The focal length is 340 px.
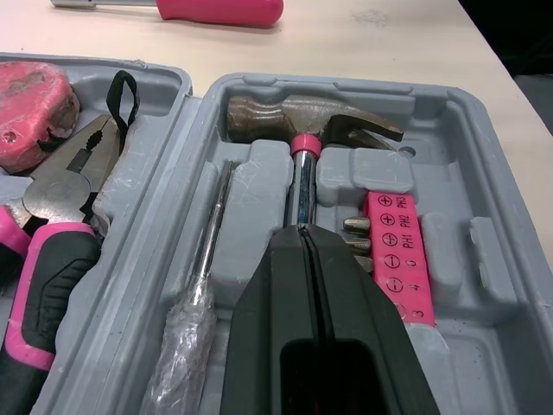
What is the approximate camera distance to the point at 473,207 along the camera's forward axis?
4.89 inches

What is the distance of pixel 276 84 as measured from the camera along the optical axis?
15.2 cm

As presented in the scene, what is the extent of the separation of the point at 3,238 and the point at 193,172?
61mm

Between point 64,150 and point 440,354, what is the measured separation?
144 millimetres

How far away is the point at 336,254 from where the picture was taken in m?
0.079

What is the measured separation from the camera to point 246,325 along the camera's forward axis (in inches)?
2.50

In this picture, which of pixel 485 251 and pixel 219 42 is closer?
pixel 485 251

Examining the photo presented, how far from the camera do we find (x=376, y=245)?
10.6 centimetres

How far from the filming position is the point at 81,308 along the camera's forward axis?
95 mm

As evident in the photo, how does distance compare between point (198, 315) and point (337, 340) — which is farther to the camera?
point (198, 315)

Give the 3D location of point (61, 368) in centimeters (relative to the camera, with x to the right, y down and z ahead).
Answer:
(-5.5, 4.1, 8.5)

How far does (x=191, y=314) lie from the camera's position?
0.310 feet

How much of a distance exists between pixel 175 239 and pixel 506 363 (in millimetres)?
103

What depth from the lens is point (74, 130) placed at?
0.153 meters

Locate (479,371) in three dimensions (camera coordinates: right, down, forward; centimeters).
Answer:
(5.7, 4.6, 9.3)

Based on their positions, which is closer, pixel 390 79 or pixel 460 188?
pixel 460 188

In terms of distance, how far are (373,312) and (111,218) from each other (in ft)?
0.299

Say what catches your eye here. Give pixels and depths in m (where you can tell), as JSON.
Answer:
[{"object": "clear-handled screwdriver", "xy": [203, 286]}, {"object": "pink bit holder", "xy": [393, 251], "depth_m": 0.104}, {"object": "hammer", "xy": [302, 122], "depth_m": 0.140}]
